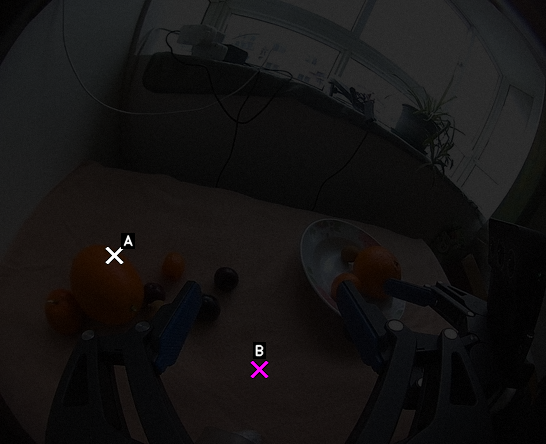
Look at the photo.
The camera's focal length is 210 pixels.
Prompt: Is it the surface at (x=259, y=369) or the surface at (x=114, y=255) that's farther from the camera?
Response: The surface at (x=259, y=369).

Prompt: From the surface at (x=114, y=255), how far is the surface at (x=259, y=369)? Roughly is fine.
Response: Around 0.16 metres.

